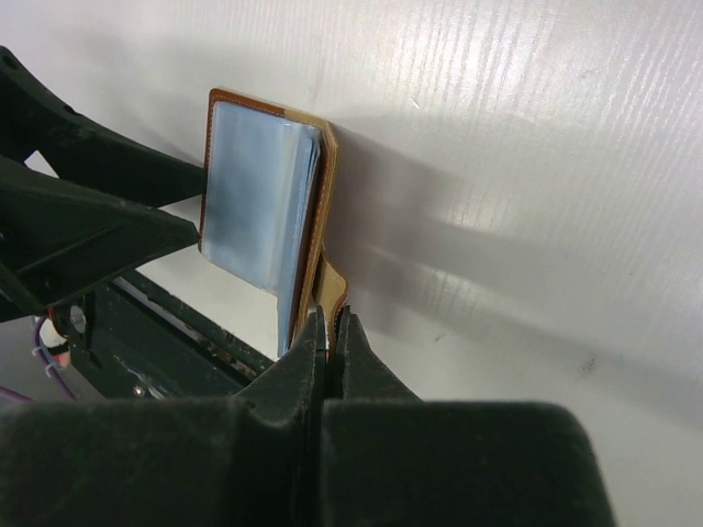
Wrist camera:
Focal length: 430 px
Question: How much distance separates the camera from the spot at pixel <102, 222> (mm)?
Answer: 203

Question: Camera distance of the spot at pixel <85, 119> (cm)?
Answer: 23.8

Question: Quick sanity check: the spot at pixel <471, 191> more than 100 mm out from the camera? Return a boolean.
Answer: True

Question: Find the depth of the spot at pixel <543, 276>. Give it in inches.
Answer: 6.6

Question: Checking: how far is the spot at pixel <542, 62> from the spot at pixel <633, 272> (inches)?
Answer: 3.2

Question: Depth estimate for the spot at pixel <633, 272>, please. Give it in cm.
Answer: 14.9

